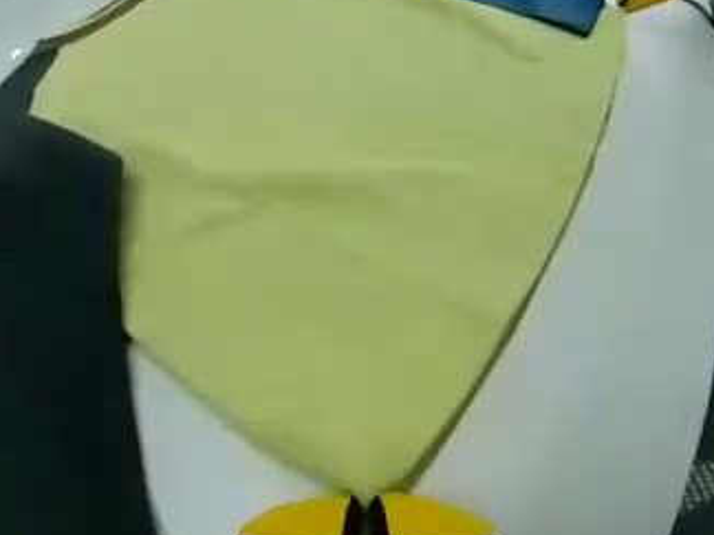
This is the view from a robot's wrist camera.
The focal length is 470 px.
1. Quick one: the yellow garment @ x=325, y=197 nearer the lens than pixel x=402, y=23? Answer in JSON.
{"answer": true}
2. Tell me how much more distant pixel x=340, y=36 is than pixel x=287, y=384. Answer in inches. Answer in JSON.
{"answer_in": 4.5}
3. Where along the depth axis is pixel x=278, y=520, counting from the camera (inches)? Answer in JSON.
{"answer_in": 3.6}
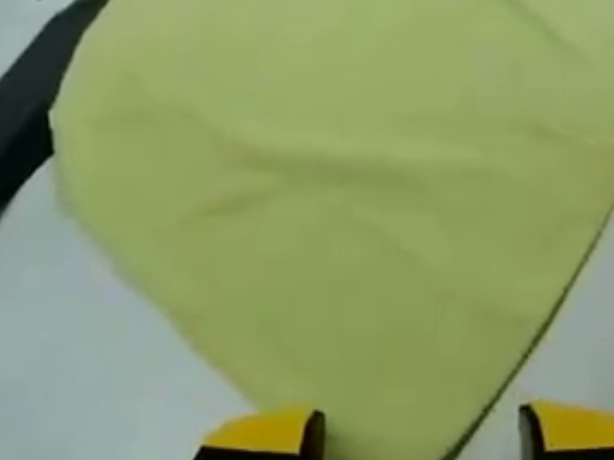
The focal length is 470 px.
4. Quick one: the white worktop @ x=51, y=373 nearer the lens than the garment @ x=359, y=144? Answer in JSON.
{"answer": true}
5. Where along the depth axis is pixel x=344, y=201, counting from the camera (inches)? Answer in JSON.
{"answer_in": 7.0}
